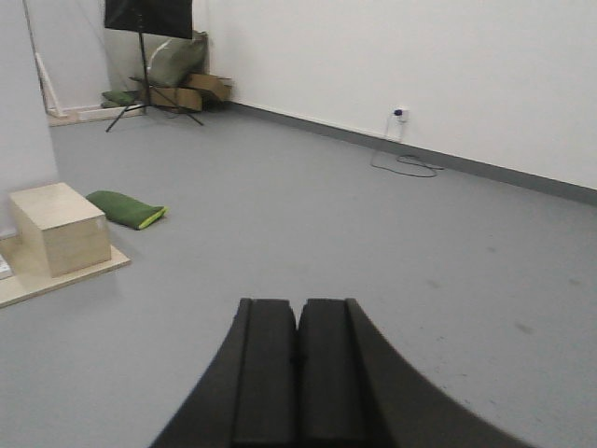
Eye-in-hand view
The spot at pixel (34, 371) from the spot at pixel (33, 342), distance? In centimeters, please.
~14.8 centimeters

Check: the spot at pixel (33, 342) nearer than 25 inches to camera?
Nope

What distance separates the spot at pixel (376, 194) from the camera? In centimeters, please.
~285.6 centimeters

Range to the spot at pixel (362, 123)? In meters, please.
~3.858 meters

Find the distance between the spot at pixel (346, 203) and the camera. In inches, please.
~106.2 inches

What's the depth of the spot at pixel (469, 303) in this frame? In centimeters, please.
~180.7 centimeters

